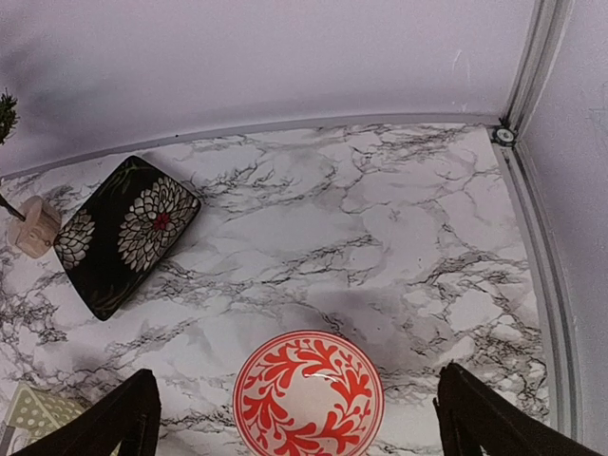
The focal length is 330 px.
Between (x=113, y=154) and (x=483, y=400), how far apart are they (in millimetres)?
600

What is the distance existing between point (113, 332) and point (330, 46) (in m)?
0.44

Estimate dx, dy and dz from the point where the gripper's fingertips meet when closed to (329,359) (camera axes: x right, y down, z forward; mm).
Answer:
(25, 51, 144)

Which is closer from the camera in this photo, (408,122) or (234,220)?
(234,220)

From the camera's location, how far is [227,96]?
449 mm

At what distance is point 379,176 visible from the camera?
0.38 meters

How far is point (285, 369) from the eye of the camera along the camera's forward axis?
237 mm

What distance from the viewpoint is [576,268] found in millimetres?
289

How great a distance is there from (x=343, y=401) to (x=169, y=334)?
203 mm

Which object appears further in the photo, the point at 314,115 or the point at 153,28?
the point at 314,115

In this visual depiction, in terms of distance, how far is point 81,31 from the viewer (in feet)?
1.10

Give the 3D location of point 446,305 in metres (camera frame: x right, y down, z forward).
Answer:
(0.148, 0.078, 0.291)

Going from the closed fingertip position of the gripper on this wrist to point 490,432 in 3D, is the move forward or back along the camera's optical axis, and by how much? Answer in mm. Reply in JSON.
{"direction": "back", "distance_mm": 33}

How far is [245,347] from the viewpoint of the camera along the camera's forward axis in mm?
306

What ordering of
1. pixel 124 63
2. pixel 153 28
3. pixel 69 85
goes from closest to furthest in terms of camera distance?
pixel 153 28 < pixel 124 63 < pixel 69 85

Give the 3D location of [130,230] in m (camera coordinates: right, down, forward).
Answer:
(-0.220, 0.007, 0.399)

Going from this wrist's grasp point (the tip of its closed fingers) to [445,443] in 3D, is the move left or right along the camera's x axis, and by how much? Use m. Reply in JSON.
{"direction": "right", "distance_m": 0.048}

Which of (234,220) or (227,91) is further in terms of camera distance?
(227,91)

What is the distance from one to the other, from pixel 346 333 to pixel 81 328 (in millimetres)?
330

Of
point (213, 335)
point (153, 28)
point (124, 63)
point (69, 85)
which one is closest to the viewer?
point (213, 335)

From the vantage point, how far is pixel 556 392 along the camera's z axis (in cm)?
23.1

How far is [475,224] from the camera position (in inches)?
12.91

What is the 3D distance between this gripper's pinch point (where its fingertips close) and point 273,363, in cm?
15.6

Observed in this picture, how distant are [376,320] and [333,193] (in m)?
0.16

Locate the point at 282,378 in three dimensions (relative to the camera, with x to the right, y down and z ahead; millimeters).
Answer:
(-10, 117, 233)

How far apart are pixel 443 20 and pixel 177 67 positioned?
356 mm

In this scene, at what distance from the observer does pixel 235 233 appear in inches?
14.83
